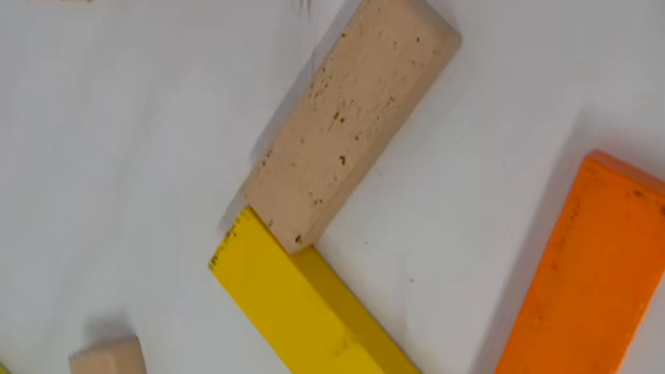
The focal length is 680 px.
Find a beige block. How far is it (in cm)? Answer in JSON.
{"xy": [395, 46], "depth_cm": 19.9}
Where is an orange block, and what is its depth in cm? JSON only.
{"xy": [623, 218], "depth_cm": 17.4}
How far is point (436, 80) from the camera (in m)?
0.210
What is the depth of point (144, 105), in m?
0.272
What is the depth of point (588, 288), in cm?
18.0
